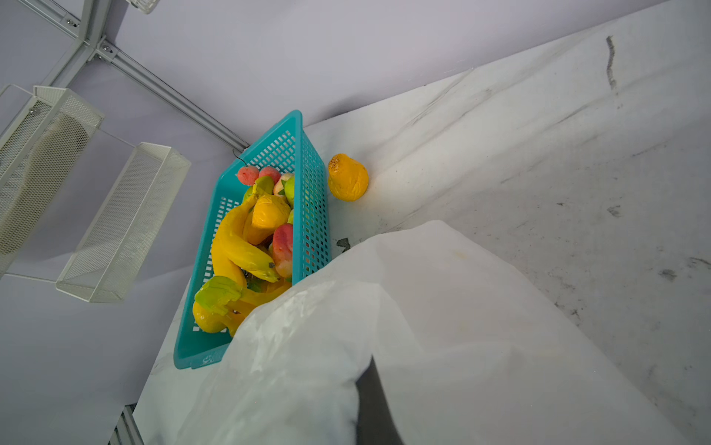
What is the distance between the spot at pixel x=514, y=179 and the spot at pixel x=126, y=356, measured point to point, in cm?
90.1 centimeters

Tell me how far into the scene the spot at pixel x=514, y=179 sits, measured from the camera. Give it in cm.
27.8 centimeters

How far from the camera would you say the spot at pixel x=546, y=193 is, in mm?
254 millimeters

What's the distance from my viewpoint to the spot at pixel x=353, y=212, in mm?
405 millimeters

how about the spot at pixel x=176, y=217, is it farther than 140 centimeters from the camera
no

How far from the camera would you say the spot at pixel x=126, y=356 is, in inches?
24.5 inches

